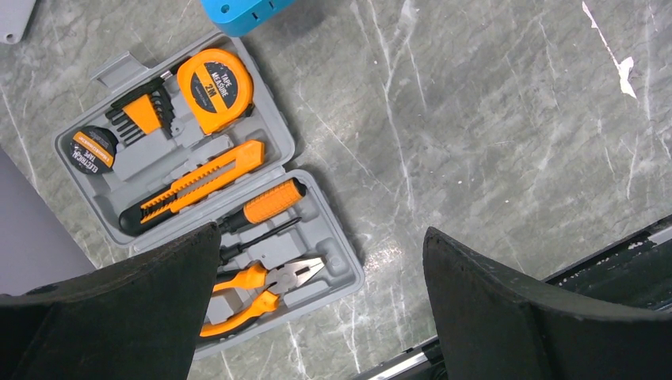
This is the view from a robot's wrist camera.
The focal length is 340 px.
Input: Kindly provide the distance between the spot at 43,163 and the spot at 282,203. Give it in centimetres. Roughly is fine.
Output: Just about 25 cm.
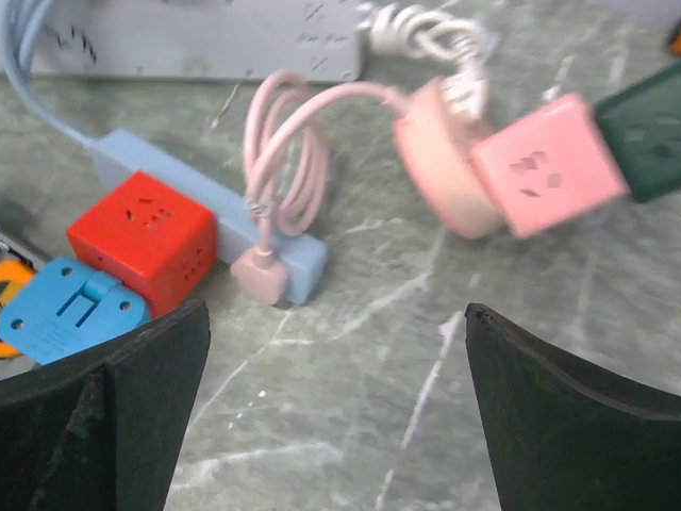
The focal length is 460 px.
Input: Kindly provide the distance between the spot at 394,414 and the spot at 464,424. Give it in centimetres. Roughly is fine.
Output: Just about 5 cm.
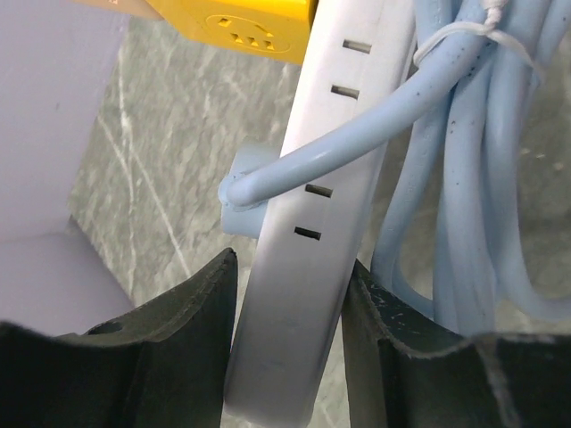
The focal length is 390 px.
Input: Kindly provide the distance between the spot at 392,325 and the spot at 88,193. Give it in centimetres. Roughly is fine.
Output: Just about 39 cm.
